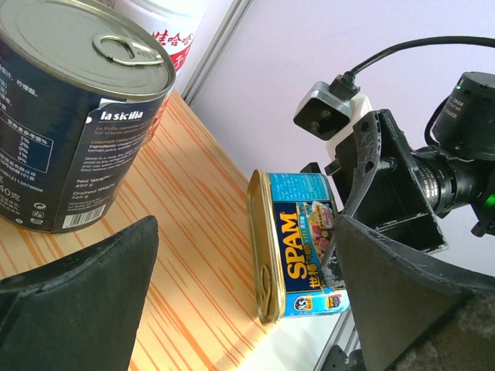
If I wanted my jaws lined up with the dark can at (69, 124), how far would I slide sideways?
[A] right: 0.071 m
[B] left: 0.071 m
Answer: B
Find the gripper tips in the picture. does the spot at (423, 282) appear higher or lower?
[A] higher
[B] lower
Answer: B
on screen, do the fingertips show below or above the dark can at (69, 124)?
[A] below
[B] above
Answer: A
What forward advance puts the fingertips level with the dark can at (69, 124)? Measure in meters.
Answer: 0.017 m.
